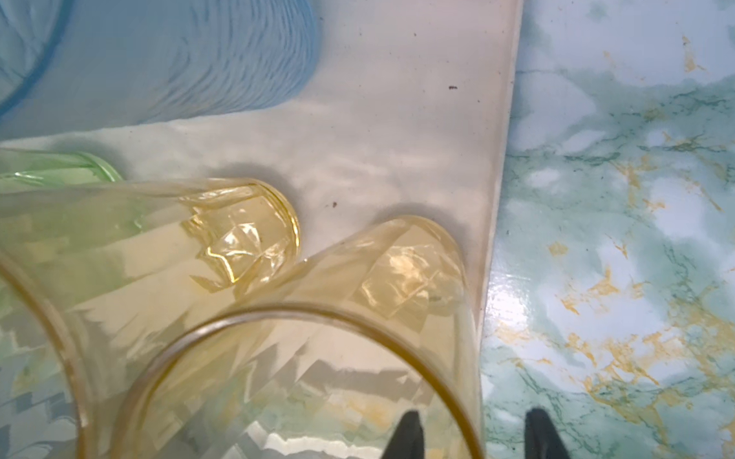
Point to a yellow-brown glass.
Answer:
(287, 399)

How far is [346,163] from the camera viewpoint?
0.749ft

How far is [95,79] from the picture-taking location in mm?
105

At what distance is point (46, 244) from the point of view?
12.2 cm

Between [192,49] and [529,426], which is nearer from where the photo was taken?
[529,426]

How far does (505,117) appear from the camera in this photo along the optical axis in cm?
19.4

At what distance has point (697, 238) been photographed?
192 mm

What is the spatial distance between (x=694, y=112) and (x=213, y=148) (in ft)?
0.801

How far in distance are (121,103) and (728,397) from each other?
291mm

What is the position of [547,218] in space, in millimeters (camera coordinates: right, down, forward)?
(94, -5, 210)

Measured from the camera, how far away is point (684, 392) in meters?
0.212

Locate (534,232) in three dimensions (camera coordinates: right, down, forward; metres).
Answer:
(0.087, 0.002, 0.214)

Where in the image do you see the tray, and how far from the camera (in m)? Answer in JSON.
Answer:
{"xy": [406, 91], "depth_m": 0.212}

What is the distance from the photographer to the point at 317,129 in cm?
22.8

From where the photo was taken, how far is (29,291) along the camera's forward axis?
0.357 feet

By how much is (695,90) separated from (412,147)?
14.3cm

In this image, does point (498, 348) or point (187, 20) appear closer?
point (187, 20)

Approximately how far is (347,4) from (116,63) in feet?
0.432

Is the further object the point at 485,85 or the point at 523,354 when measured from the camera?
the point at 523,354
